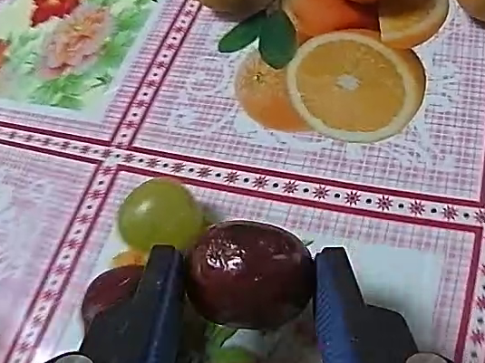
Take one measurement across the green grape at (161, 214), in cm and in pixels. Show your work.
Real size ≈ 2.4 cm
Edge pixels: (118, 214), (202, 214)
Apparent size = 202 − 118 = 84 px
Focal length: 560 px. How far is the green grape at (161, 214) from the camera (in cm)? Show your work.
Distance = focal length × real size / apparent size = 560 × 2.4 / 84 = 16.0 cm
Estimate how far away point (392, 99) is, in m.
0.175
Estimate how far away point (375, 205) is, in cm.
15.6
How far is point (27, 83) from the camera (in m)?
0.223
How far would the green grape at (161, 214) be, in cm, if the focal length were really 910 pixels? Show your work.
Distance = focal length × real size / apparent size = 910 × 2.4 / 84 = 26.0 cm
